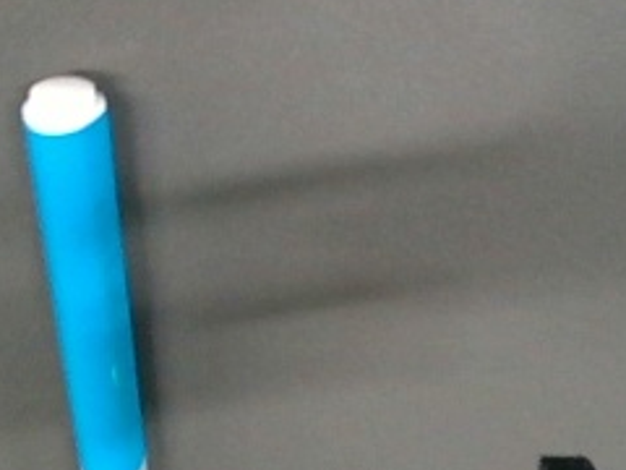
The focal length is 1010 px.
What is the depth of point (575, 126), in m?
0.203
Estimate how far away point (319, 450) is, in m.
0.245
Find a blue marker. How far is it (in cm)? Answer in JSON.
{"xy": [63, 113], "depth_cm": 18.8}
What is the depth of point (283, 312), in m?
0.224
